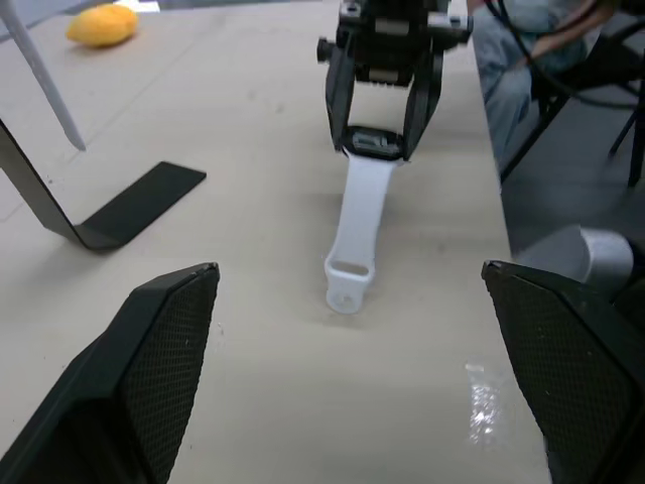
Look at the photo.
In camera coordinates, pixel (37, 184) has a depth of 236 mm.
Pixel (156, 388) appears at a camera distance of 65 mm.
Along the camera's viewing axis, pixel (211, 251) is 289 mm out.
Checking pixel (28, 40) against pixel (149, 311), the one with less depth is pixel (149, 311).
